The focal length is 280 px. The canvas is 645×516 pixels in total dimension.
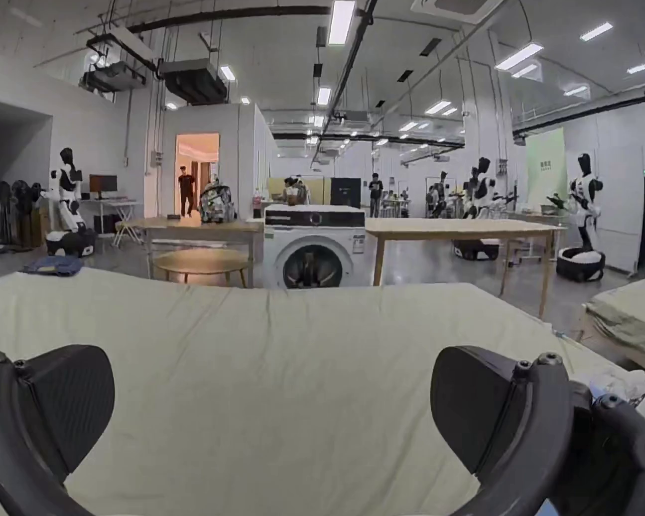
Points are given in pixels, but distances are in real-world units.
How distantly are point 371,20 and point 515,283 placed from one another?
164.79 inches

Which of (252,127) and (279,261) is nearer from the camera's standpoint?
(279,261)

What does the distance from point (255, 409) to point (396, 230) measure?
1.435m

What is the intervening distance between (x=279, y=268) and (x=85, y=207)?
5.173 m

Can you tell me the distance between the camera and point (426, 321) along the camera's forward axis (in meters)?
0.833

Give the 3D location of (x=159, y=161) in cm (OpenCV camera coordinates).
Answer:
(-388.3, -224.6, 571.7)

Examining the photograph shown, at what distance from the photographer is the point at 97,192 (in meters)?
4.194

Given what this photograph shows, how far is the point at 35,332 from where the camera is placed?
17.78 inches

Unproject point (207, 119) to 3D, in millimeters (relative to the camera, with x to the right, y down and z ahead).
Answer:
(-2686, -3291, 5790)

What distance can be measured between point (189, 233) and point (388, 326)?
4.429 ft

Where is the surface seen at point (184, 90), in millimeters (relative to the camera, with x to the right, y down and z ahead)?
(-2849, -3513, 4737)

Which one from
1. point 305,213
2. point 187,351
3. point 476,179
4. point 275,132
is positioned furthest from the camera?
point 275,132

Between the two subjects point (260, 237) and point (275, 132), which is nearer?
point (260, 237)

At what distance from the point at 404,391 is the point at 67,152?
440.0 centimetres

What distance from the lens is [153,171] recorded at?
5508 millimetres

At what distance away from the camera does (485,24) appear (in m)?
3.722

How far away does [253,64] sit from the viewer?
7214mm

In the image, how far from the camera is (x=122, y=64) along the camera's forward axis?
3.542 metres

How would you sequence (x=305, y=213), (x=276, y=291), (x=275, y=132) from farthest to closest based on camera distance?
(x=275, y=132) → (x=305, y=213) → (x=276, y=291)

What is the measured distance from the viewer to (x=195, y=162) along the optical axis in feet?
20.869

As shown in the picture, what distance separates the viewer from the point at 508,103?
17.751 feet

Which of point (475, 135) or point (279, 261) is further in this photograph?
point (475, 135)

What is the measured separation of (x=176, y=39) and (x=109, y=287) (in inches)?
274.68
